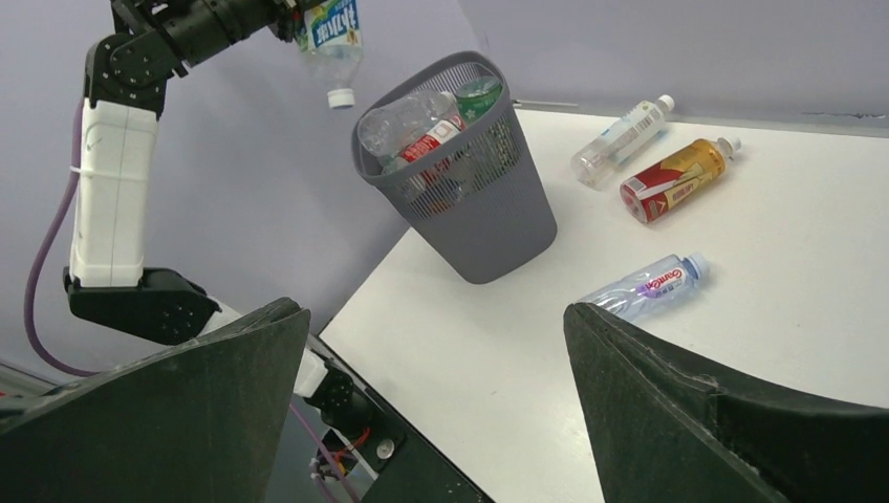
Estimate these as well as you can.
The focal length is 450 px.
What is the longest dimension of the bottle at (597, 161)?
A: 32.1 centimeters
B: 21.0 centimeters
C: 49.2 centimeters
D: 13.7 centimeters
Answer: B
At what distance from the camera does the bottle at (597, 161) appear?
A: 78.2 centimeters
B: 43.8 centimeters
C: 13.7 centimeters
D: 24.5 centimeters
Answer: A
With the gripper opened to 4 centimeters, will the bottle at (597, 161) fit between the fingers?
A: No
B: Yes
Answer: A
